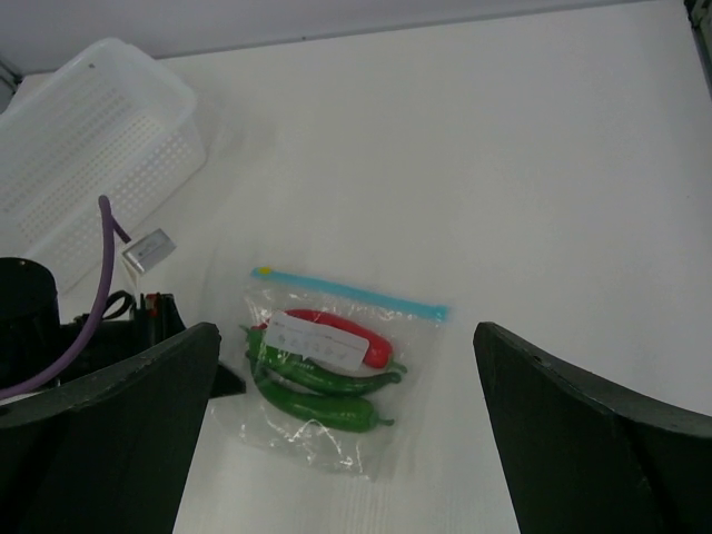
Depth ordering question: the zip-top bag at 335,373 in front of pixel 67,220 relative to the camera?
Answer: yes
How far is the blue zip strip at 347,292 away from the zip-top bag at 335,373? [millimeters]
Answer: around 98 millimeters
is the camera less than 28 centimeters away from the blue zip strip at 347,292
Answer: no
